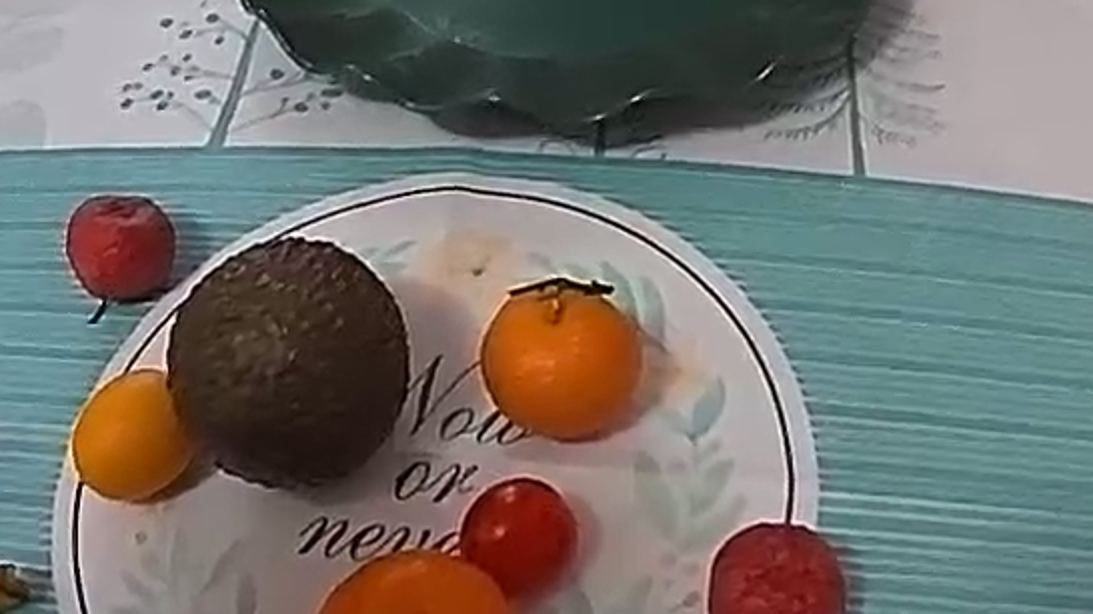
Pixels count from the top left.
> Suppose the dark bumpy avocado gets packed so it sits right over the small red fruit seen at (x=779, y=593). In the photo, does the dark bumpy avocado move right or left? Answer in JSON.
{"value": "right"}
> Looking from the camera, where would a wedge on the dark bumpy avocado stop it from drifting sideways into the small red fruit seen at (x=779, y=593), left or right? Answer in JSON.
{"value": "right"}
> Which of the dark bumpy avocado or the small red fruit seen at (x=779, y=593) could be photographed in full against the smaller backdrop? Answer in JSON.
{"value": "the small red fruit"}
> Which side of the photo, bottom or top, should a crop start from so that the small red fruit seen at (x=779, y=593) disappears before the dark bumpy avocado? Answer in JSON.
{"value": "bottom"}
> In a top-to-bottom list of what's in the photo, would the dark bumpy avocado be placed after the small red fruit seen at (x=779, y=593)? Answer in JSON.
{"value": "no"}
